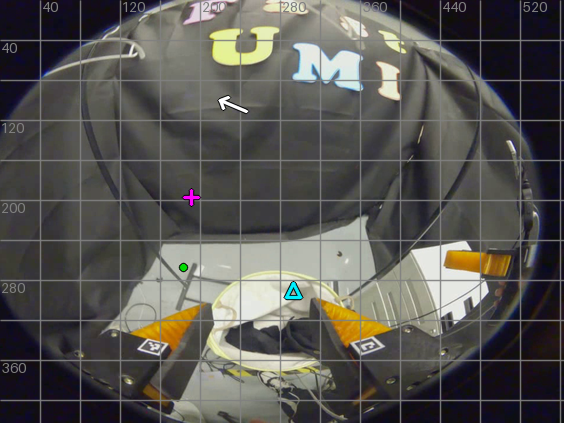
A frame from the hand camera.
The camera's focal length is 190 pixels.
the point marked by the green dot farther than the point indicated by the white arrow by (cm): 31
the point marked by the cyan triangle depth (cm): 64
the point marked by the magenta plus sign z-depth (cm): 101
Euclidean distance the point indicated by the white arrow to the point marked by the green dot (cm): 106
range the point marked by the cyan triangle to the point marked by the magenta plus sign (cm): 80
